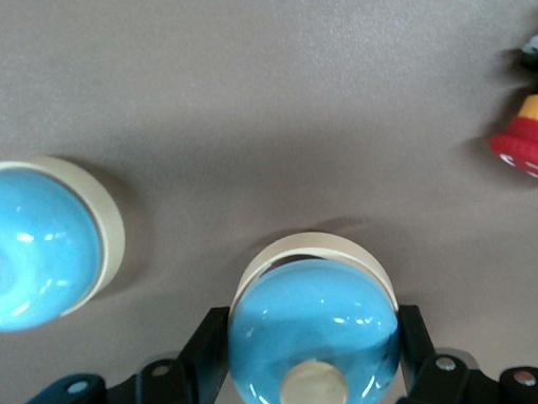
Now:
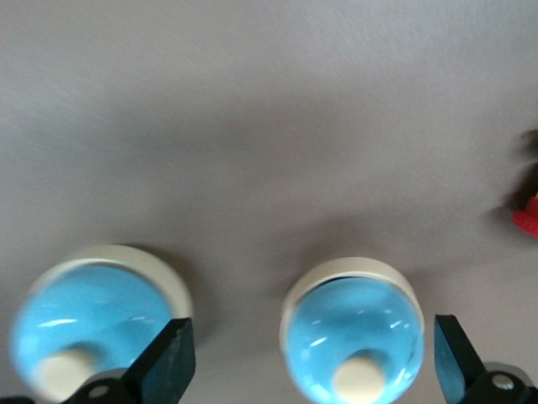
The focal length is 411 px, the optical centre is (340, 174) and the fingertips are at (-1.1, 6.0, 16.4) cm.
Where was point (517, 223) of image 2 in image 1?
[496, 149]
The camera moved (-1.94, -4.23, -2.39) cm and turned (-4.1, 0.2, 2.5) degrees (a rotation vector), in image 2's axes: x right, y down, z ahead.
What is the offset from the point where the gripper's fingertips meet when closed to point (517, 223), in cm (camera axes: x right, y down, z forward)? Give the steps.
Match in image 1: (496, 149)
Lens distortion: small
With the camera's turn undone = (496, 149) rotated by (4.1, -0.2, -2.5) degrees = (494, 113)
Parallax in y = 113 − 223 = -110 px
Pixels from centre = 113 − 174 = -61 px
Depth = (focal length × move down − pixels from centre × move ahead) / parallax = (411 × (-4.23) − (-61) × (-2.39)) / (-110) = (-1738.53 − 145.79) / (-110) = -1884.32 / (-110) = 17.1 cm
Right of the camera = (x − centre x) × depth / focal length = (517 − 340) × 17.1 / 411 = 7.4 cm
Down from the camera = (y − centre y) × depth / focal length = (223 − 174) × 17.1 / 411 = 2.0 cm
Offset = (right, down, depth) − fingertips = (7.4, 2.0, 17.1) − (-1.1, 6.0, 16.4) = (8.5, -4.0, 0.7) cm
Is that point where the fingertips would close? no
